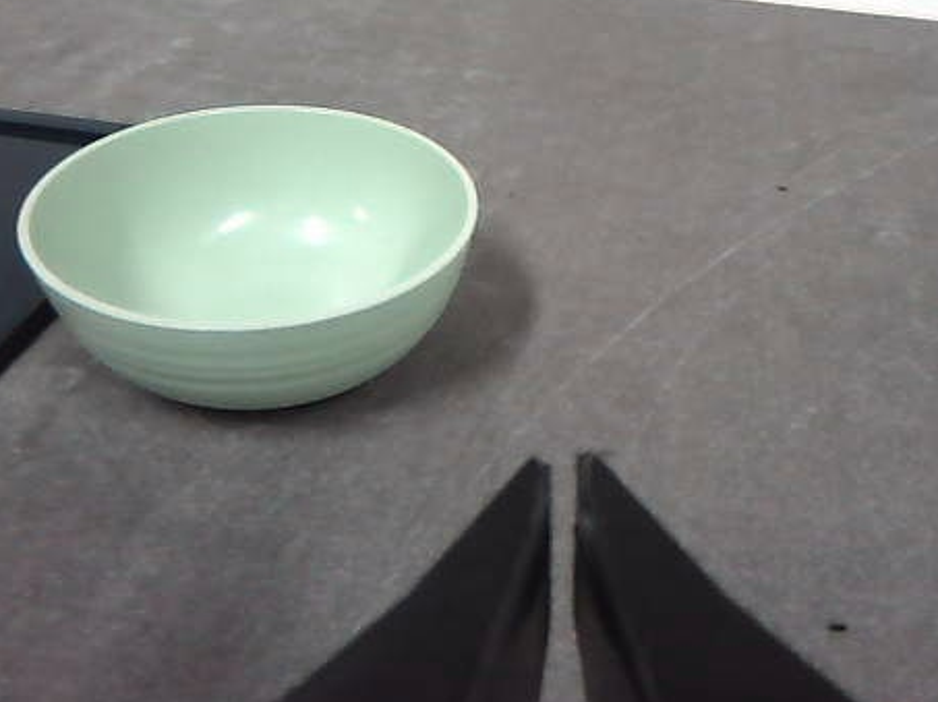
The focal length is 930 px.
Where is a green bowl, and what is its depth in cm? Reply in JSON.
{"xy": [249, 251], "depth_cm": 35.8}
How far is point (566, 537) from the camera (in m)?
0.265
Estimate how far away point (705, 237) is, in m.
0.408
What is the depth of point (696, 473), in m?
0.289
